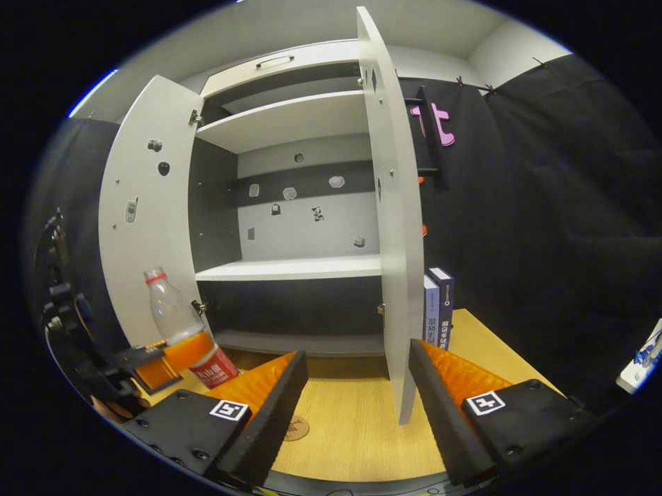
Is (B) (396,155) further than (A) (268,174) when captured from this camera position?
No

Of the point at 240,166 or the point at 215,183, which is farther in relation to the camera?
the point at 240,166

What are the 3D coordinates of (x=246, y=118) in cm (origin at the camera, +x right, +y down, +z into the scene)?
(-22.4, -37.5, 45.2)

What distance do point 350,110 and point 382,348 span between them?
674 mm

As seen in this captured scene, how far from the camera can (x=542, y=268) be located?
0.650m

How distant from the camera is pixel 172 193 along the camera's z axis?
16.34 inches

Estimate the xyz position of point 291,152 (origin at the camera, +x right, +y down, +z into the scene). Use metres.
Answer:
(-0.142, -0.372, 0.697)

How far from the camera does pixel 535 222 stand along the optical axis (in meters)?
0.653

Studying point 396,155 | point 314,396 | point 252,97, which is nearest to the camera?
point 396,155

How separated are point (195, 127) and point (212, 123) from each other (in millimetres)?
63

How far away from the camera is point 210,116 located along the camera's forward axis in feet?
1.630

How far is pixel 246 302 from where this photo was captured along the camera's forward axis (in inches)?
29.22

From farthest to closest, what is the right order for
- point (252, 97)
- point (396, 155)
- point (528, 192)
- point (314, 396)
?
1. point (528, 192)
2. point (252, 97)
3. point (314, 396)
4. point (396, 155)

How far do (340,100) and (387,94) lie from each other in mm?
372

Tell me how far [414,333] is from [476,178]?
2.823 feet

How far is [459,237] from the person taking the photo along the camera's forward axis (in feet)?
2.544

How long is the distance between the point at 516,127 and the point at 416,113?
49.6 centimetres

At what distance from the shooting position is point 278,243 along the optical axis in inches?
29.67

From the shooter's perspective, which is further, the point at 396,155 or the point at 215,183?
the point at 215,183

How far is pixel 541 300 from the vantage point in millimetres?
648

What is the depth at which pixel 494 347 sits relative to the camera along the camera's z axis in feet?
1.653

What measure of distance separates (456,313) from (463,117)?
3.306 feet

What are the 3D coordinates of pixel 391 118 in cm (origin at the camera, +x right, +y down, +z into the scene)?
(4.7, -12.3, 15.3)
